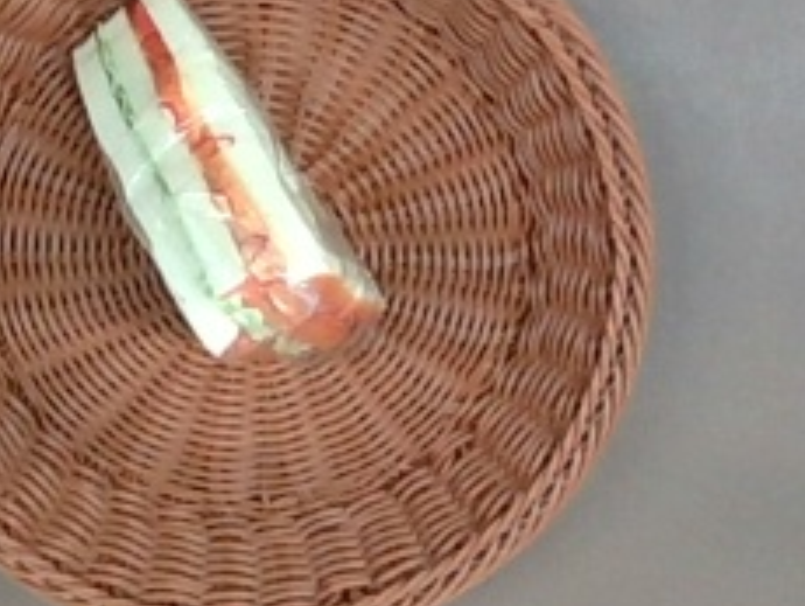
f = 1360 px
Accounting for perspective, the smaller of the sandwich and the round reddish-brown wicker basket @ (505, 425) is the sandwich.
For the sandwich to get to the round reddish-brown wicker basket @ (505, 425), it must be dragged across the image to the right.
Sliding the round reddish-brown wicker basket @ (505, 425) over to the sandwich would move it in the image in this vertical direction: up.
